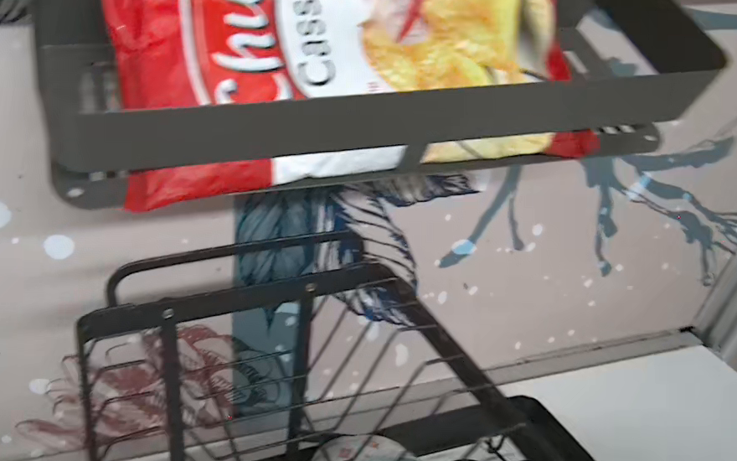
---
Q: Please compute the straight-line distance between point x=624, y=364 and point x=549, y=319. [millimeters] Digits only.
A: 98
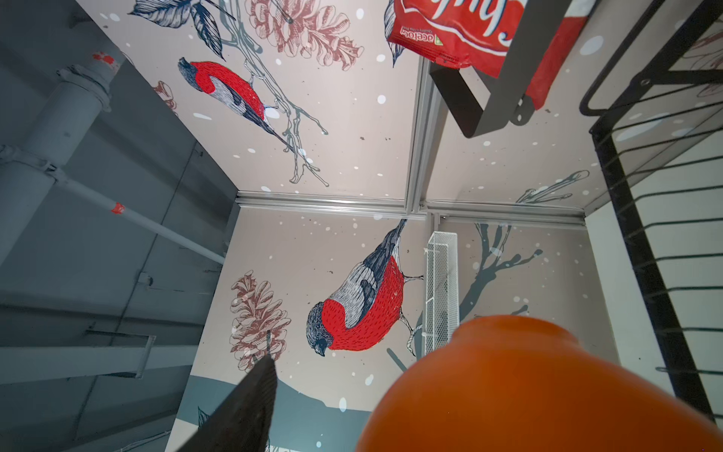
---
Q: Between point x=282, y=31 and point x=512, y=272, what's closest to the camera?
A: point x=282, y=31
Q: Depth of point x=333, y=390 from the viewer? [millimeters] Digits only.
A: 587
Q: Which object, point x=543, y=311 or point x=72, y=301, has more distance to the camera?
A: point x=72, y=301
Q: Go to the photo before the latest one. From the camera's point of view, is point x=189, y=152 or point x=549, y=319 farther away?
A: point x=549, y=319
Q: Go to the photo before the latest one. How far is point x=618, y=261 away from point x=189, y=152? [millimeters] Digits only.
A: 610
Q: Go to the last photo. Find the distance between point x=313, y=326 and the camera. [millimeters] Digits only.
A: 644
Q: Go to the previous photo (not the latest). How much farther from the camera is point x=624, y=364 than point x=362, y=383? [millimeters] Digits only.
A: 102
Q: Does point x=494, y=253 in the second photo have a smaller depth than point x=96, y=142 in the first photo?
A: no
